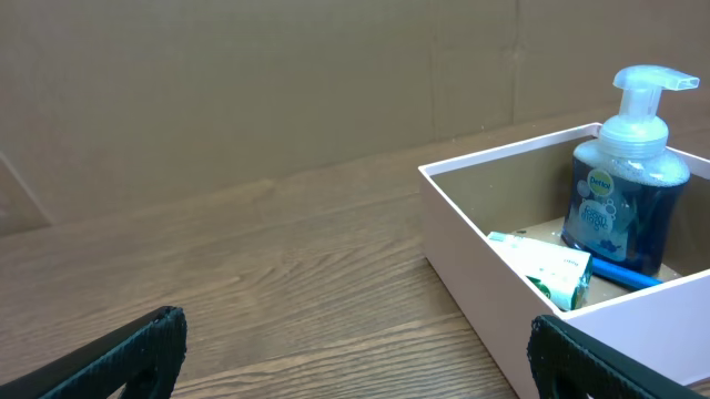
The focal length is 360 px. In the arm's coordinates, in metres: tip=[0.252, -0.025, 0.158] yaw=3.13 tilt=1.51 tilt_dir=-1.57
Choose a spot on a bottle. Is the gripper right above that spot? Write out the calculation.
Bottle: at (632, 175)
Where the gripper would land: below the image
Offset right in the image ≈ 0.198 m
Offset up in the image ≈ 0.177 m
Image right, in the arm's axes = (cos(yaw), sin(yaw)) = (cos(3.13), sin(3.13)) = (-1.000, 0.012)
Image up, in the arm's axes = (-sin(yaw), cos(yaw)) = (-0.012, -1.000)
Move = offset right * image right + offset up * image up = 0.198 * (-1.000, 0.012) + 0.177 * (-0.012, -1.000) = (-0.200, -0.175) m
Goal = tip + move = (0.252, -0.025) + (-0.200, -0.175) = (0.052, -0.200) m
Length of the move = sqrt((-0.200)^2 + (-0.175)^2) = 0.266 m
Lined up (within 0.02 m)? 0.266 >= 0.02, so no
